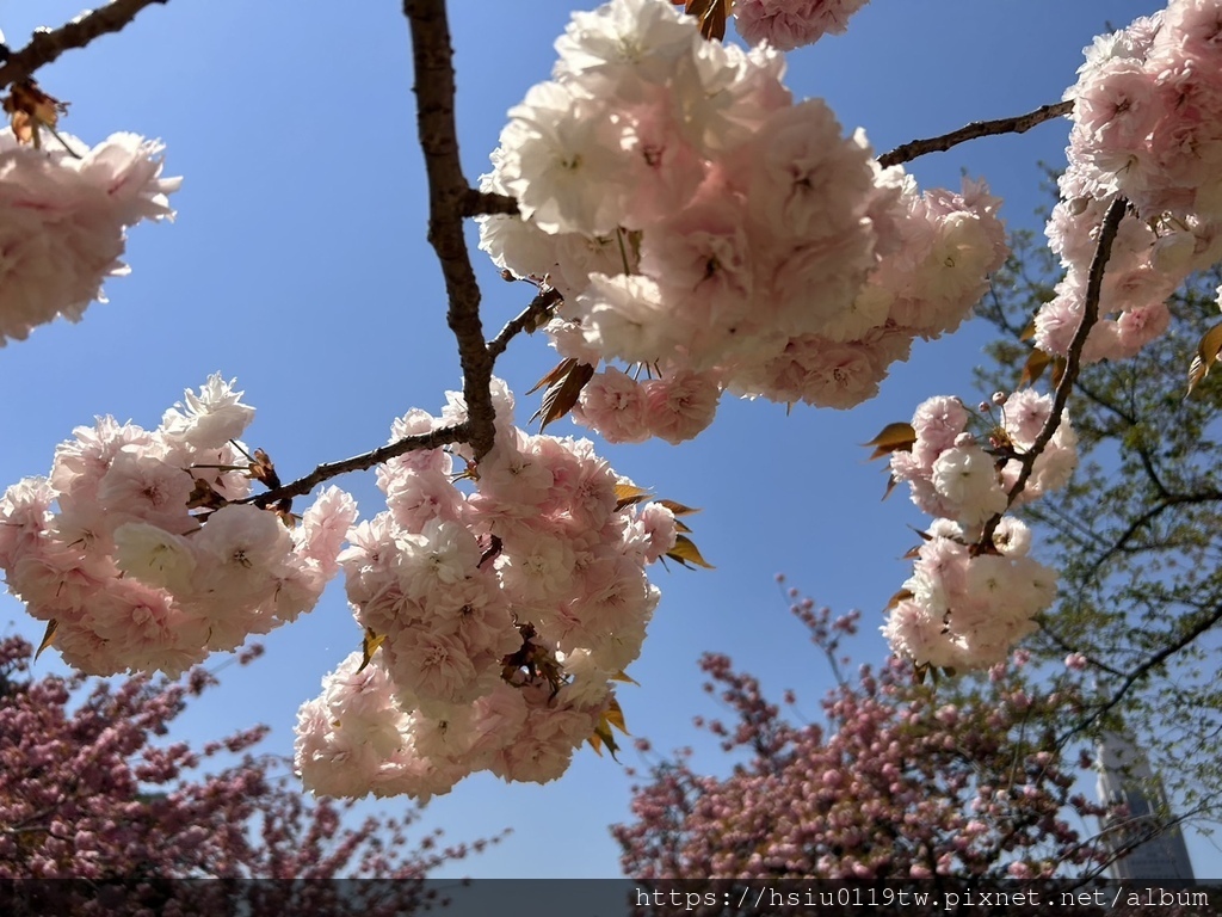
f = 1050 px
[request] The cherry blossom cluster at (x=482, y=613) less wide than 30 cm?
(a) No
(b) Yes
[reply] b
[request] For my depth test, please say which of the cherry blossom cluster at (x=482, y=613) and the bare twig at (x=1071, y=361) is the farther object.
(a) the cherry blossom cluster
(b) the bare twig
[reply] b
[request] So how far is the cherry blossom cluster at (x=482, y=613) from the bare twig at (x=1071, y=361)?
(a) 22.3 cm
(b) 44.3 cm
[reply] b
